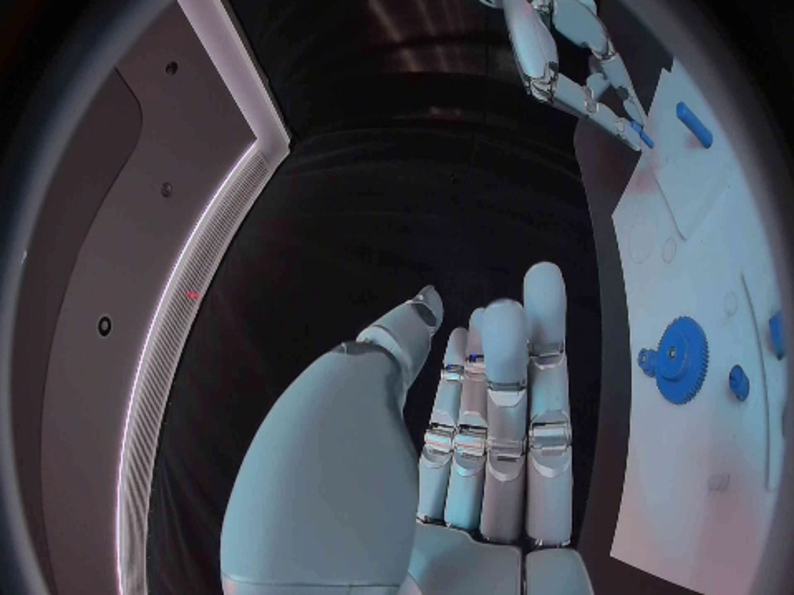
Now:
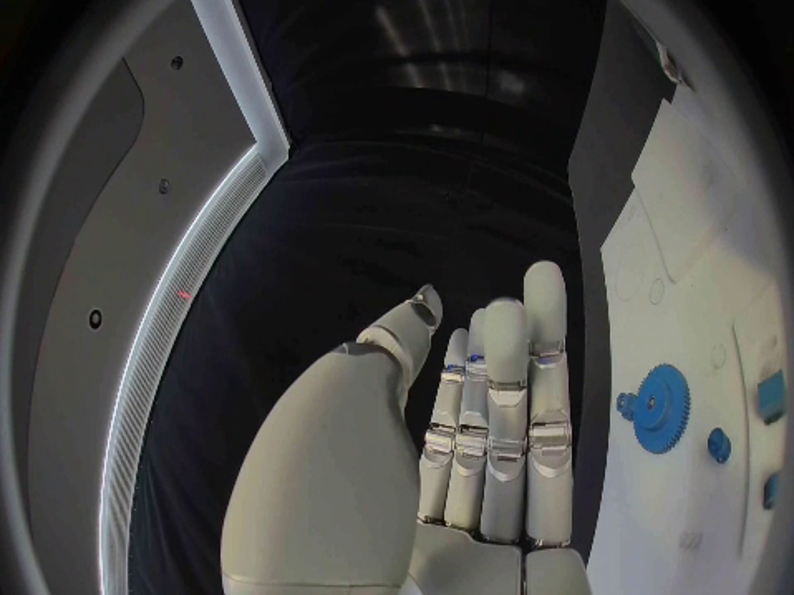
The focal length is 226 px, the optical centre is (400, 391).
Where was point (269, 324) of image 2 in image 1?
[279, 314]
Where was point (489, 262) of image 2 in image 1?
[498, 239]
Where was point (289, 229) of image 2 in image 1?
[294, 220]
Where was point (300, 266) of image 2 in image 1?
[308, 255]
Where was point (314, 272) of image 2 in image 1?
[322, 260]
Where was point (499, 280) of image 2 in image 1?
[509, 259]
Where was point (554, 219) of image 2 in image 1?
[561, 195]
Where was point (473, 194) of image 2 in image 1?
[478, 173]
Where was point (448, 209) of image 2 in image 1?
[454, 189]
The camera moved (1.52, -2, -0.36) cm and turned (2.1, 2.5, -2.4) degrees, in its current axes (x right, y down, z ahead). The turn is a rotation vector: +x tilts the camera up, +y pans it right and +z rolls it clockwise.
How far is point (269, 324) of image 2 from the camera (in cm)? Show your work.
Same point in image 1: (279, 314)
Lens distortion: too large to triangulate
Depth by eye ≈ 72.6 cm
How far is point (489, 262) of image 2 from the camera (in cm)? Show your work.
Same point in image 1: (498, 239)
Lens distortion: too large to triangulate
Depth by eye ≈ 65.7 cm
